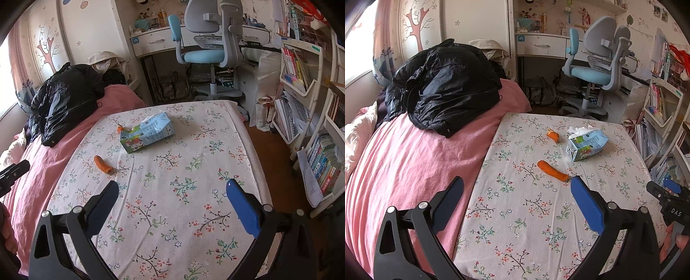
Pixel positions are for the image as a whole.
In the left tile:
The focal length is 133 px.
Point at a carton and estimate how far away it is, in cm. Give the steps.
Position in the image: (147, 132)
Edge pixels: (120, 143), (171, 121)
Size in the image = sqrt((171 - 120)^2 + (143 - 121)^2) = 56 px
Physical size ≈ 12.1 cm
Distance from the camera = focal length * physical size / size in the image = 133 * 12.1 / 56 = 28.7 cm
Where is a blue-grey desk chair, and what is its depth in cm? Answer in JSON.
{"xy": [207, 43], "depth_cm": 57.2}
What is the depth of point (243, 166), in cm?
21.3
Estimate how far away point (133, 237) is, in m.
0.16
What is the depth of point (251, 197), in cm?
7.6
